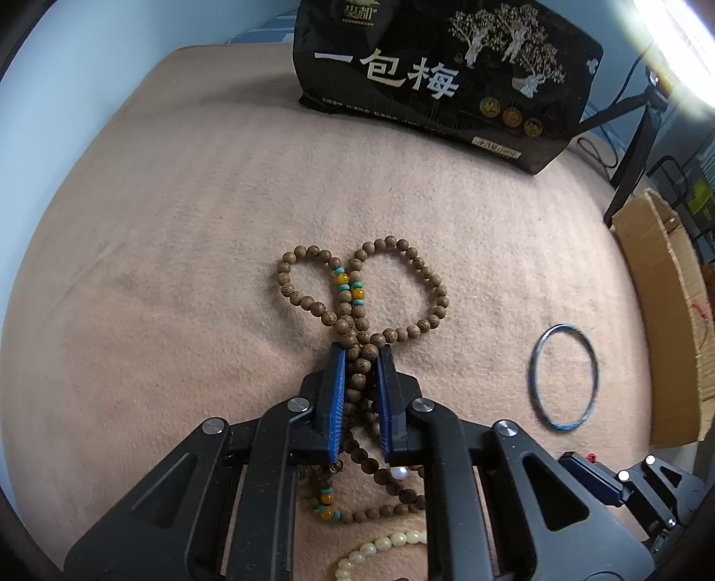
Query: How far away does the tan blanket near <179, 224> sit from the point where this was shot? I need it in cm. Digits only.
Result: 14.0
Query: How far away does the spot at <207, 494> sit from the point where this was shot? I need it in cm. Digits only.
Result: 4.1
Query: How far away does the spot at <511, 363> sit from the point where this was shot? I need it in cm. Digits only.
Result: 13.1
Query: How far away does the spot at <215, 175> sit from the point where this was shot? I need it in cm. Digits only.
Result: 15.7
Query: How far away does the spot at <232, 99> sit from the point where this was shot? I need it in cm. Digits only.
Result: 19.7
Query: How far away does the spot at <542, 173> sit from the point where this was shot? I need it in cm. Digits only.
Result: 21.0
